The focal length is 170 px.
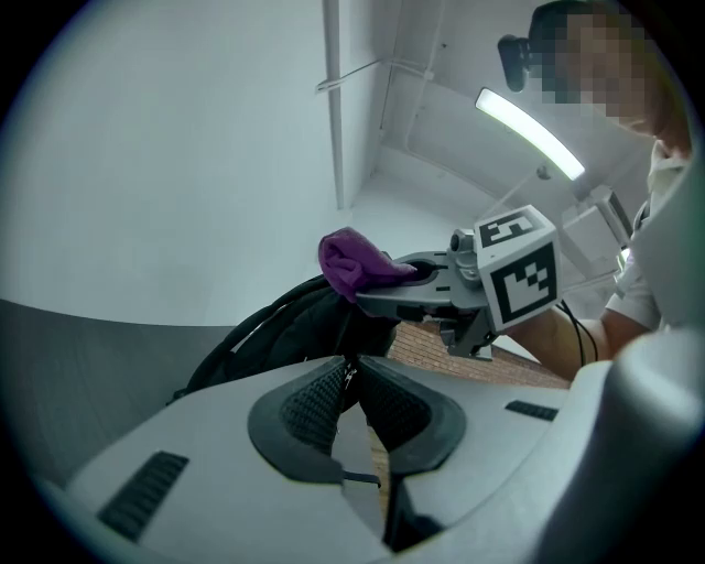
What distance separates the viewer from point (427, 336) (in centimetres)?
179.3

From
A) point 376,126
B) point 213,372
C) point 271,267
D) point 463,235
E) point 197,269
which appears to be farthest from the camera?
point 376,126

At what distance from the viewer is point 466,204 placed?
199.0cm

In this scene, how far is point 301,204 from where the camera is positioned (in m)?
1.039

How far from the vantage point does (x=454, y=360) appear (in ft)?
5.604

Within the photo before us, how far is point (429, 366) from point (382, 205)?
2.061m

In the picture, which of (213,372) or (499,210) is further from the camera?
(499,210)

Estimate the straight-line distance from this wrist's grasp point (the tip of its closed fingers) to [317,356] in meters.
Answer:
0.126

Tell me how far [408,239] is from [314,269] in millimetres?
1163

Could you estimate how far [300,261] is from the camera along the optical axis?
140.9cm

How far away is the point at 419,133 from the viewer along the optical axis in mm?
1513

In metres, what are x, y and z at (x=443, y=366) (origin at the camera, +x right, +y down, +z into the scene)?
(1.079, 1.057, 1.696)

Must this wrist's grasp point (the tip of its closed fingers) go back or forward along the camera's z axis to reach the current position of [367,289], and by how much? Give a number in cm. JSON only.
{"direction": "forward", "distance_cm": 6.8}

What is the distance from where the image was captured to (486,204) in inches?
71.67

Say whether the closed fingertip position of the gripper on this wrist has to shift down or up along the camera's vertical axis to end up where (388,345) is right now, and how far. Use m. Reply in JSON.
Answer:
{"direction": "down", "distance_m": 0.076}

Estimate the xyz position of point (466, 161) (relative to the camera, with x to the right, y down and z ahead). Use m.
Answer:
(1.376, -1.404, 1.532)

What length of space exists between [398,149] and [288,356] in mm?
2435

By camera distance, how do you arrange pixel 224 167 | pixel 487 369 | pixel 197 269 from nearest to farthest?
pixel 224 167
pixel 197 269
pixel 487 369

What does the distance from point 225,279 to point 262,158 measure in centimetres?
55.8

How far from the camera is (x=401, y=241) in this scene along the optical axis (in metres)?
1.925

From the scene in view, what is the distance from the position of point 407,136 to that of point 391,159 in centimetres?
39.1

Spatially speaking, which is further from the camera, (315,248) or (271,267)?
(315,248)

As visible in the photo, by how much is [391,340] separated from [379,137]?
2.302 metres

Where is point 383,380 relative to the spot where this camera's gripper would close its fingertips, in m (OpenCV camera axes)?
(0.010, 0.004, -0.026)

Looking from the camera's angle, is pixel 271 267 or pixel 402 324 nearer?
pixel 271 267

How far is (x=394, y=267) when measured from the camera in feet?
0.536

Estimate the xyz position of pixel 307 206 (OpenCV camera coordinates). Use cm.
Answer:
(-32.6, -52.1, 114.4)
